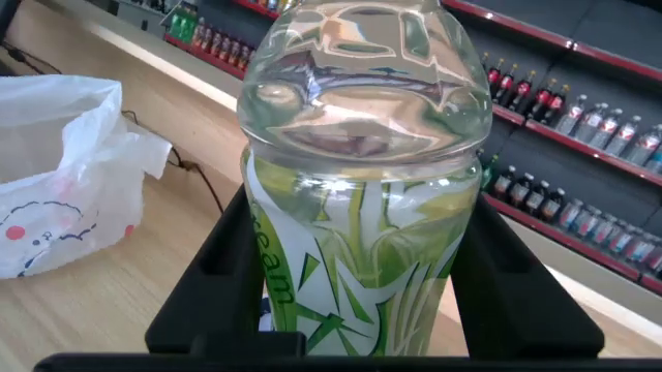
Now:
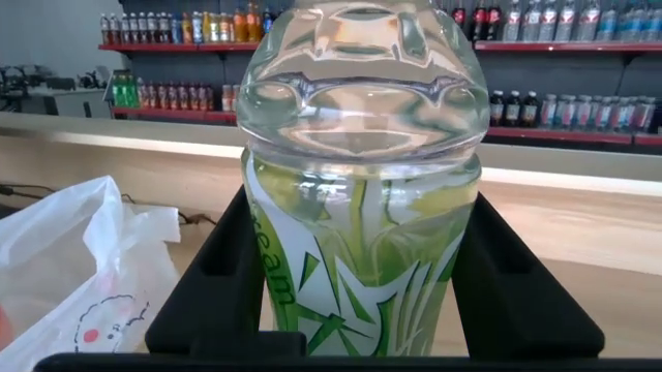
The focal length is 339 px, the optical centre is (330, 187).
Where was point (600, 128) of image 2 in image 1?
[612, 252]
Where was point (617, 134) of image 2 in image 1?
[626, 265]
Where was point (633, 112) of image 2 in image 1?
[651, 251]
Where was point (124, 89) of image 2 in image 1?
[184, 21]
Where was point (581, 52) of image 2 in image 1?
[622, 171]
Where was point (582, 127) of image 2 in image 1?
[596, 244]
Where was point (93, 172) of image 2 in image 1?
[109, 75]
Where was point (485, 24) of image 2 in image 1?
[545, 106]
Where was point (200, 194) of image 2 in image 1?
[202, 143]
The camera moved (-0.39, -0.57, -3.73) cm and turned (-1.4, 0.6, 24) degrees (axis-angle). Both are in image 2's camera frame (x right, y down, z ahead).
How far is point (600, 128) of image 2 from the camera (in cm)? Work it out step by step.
Same point in image 1: (612, 252)
Lens distortion: small
Corrected for the turn = (612, 252) rotated by (1.4, -0.6, -24) degrees = (606, 125)
Parallax in x = 606 - 600 = 6 px, too small to triangulate
Depth ≈ 153.8 cm
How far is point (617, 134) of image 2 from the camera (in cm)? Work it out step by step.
Same point in image 1: (626, 265)
Lens distortion: small
Corrected for the turn = (626, 265) rotated by (1.4, -0.6, -24) degrees = (624, 131)
Parallax in x = 624 - 617 = 7 px, too small to triangulate
Depth ≈ 149.8 cm
